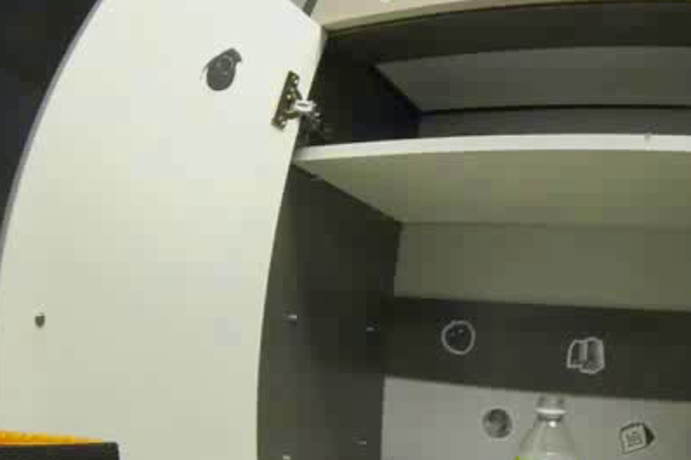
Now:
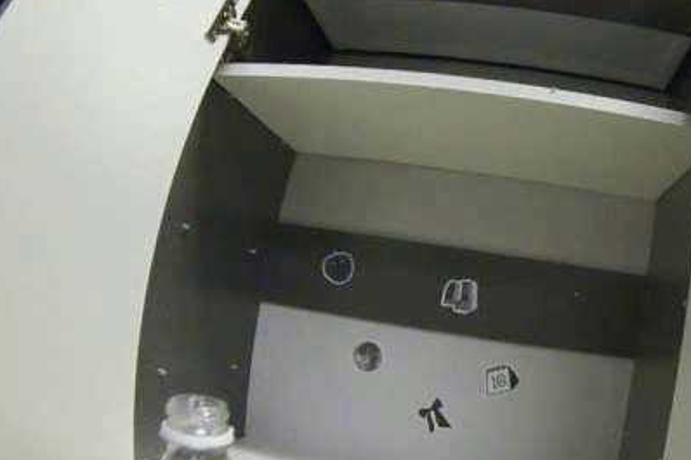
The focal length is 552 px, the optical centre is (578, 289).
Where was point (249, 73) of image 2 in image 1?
[328, 155]
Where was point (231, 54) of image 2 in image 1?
[307, 137]
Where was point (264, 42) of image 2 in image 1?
[344, 117]
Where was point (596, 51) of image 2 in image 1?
[689, 80]
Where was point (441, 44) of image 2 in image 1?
[528, 93]
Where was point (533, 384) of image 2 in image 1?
[670, 439]
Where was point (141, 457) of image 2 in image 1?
out of view
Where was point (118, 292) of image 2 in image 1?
[224, 388]
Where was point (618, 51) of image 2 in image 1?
out of view
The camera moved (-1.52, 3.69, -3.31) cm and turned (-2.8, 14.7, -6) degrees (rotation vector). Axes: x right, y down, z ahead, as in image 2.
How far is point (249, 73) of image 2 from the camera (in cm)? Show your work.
In image 1: (328, 155)
Lens distortion: too large to triangulate
Depth ≈ 41.2 cm
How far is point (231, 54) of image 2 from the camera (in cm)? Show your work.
In image 1: (307, 137)
Lens distortion: too large to triangulate
Depth ≈ 41.8 cm
